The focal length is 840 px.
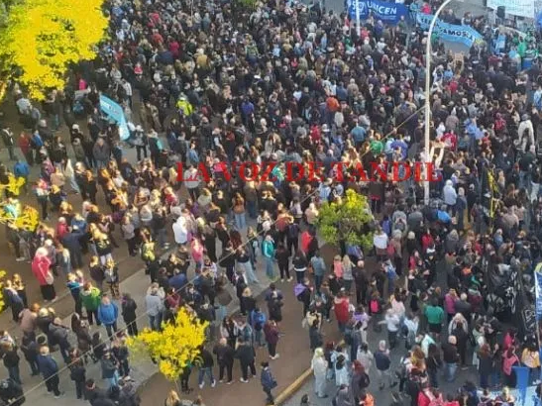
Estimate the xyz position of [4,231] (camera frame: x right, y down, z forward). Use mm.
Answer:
(-6513, 683, 20880)

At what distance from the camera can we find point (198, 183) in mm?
20517

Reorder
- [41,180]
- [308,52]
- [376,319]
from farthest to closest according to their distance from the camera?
[308,52], [41,180], [376,319]

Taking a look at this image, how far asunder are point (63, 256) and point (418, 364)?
7.89m

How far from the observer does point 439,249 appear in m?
17.7

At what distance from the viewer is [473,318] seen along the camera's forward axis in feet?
51.4

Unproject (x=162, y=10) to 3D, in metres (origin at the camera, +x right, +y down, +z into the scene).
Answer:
(-3.99, -7.13, 30.97)

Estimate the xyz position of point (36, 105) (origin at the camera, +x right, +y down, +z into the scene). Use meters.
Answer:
(-7.20, -3.00, 26.00)

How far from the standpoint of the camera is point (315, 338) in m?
15.7

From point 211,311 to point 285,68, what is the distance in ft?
34.3

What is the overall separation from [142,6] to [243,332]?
18.2 metres

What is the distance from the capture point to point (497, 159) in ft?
66.5

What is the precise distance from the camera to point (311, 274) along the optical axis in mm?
18345

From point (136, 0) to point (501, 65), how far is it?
14302 millimetres

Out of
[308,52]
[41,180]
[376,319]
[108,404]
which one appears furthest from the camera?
[308,52]

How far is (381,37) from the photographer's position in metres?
28.1

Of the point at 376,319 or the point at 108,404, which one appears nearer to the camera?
the point at 108,404

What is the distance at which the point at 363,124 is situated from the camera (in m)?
21.9

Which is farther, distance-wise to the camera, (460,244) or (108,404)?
(460,244)

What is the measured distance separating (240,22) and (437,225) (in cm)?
1468

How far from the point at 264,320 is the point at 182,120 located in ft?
28.2

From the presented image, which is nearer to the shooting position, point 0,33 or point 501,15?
point 0,33

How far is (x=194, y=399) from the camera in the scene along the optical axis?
52.9 ft
